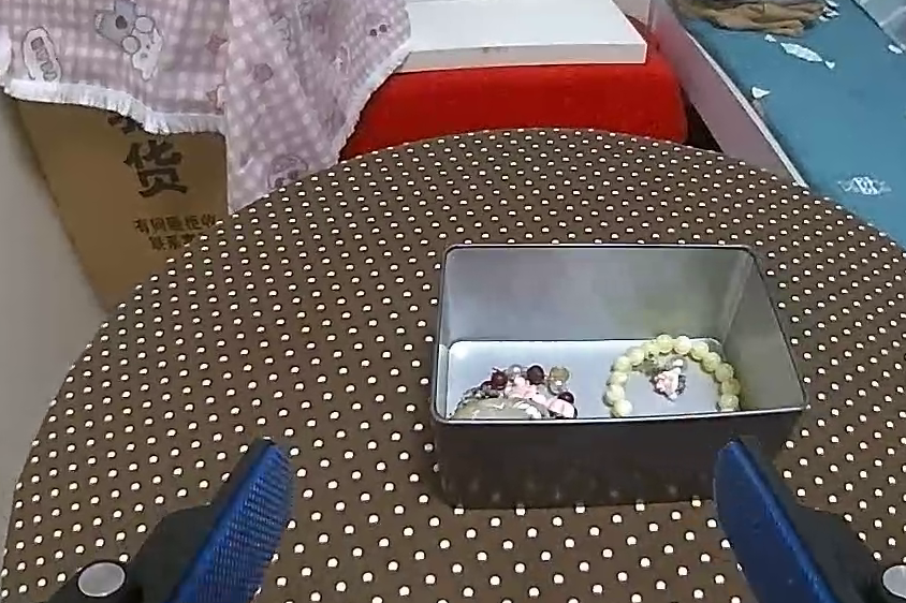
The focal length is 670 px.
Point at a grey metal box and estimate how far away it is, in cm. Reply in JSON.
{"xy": [573, 307], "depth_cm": 32.4}
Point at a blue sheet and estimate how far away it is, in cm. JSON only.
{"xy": [860, 118], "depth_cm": 109.8}
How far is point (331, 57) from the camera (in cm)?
110.9
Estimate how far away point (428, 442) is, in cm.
30.0
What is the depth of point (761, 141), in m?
1.103
